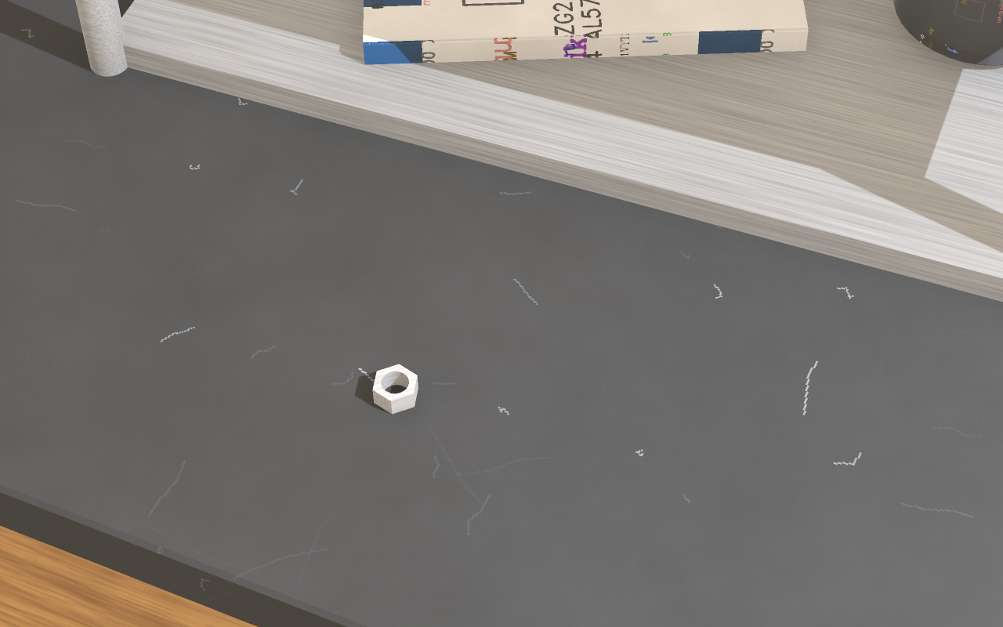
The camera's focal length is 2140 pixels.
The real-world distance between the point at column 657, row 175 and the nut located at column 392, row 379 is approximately 15 cm.
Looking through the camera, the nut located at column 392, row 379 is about 84 cm away.
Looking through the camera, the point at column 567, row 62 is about 94 cm away.
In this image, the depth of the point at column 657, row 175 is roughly 89 cm.
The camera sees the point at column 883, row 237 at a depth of 87 cm.
